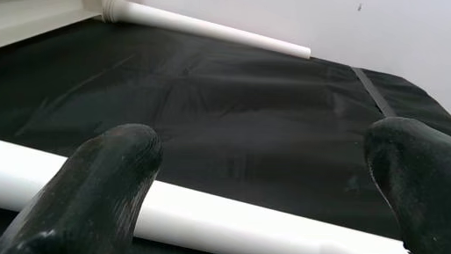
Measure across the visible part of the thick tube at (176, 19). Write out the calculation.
Actual size ≈ 30.8 cm
Opposite edges: (103, 6), (278, 39)
Size in pixels = √((278 − 103)² + (39 − 6)²) = 178 px
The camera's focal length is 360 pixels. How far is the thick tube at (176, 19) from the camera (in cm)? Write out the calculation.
Depth = focal length × actual size ÷ size in pixels = 360 × 30.8 ÷ 178 = 62.3 cm
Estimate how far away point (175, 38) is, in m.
0.591
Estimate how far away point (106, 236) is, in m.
0.067
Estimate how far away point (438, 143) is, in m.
0.076
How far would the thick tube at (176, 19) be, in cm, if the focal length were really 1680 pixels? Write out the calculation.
Depth = focal length × actual size ÷ size in pixels = 1680 × 30.8 ÷ 178 = 290.7 cm
